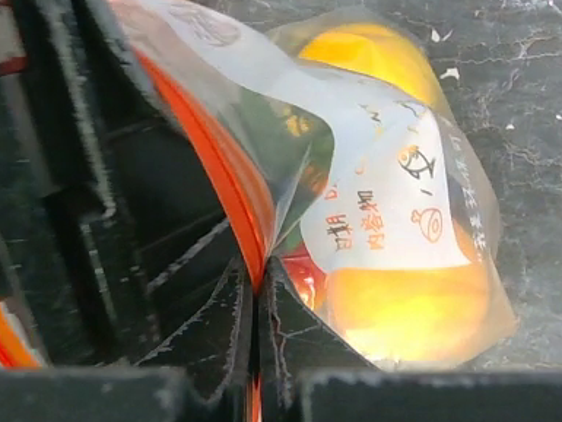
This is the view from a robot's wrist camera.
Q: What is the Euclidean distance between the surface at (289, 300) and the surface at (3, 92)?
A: 6.5 cm
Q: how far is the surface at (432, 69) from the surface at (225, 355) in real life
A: 29.7 cm
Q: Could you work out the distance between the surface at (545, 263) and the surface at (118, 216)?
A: 27.8 cm
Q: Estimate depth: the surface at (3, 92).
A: 10.0 cm
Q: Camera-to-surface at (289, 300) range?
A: 11.2 cm
